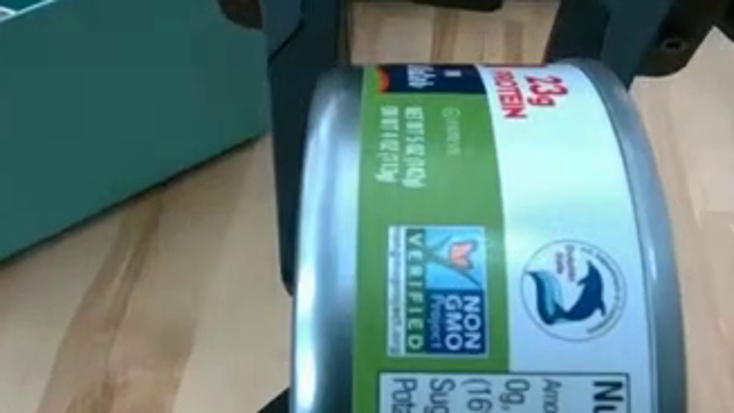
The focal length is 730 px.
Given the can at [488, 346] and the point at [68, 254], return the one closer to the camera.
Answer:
can at [488, 346]
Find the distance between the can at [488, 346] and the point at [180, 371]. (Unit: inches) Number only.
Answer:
10.2
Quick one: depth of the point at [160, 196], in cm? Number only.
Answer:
37.2
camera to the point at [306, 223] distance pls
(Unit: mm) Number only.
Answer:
68
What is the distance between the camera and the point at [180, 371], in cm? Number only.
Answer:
29.7
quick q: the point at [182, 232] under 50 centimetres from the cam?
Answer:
yep
